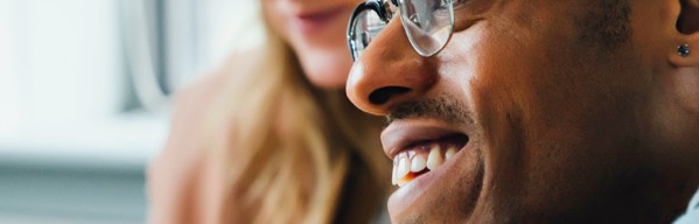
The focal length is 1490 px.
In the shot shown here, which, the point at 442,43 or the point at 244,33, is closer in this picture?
the point at 442,43

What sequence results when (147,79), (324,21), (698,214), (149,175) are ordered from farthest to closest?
(147,79) → (149,175) → (324,21) → (698,214)

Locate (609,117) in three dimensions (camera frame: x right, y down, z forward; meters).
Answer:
(0.13, 0.00, 0.74)

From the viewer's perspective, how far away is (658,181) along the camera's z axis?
0.75 metres

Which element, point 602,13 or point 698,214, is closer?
point 698,214

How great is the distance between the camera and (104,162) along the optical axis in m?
1.85

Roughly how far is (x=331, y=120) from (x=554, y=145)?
0.81m

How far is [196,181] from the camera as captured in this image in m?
1.61

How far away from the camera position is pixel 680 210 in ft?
2.51

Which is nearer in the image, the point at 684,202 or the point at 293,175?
the point at 684,202

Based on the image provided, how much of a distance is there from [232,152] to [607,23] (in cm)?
89

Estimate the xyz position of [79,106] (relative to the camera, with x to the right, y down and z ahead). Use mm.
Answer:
(-386, -7, 2113)

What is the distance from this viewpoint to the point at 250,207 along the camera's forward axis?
5.16 feet

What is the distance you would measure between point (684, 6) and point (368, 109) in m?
0.18

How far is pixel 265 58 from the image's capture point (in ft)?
5.20

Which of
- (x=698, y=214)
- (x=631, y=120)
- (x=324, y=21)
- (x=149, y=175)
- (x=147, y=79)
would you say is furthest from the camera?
(x=147, y=79)

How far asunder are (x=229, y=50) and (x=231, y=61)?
5cm

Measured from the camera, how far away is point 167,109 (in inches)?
86.2

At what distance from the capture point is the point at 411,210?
811 millimetres

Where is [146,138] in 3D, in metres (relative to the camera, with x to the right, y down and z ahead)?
(-0.27, 0.03, 1.96)

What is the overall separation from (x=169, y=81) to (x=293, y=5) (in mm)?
831

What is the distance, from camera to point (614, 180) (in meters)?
0.75

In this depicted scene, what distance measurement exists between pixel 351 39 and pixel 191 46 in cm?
126
